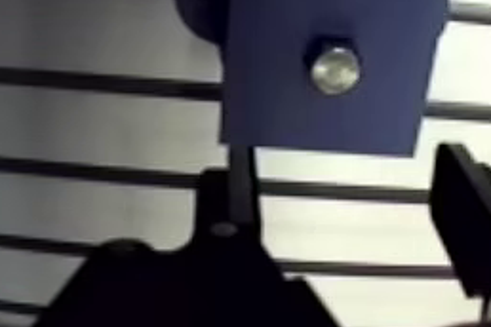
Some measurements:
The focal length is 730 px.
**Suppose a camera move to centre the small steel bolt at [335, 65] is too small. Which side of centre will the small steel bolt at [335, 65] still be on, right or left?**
right

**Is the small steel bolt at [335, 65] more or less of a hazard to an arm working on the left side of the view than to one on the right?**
less

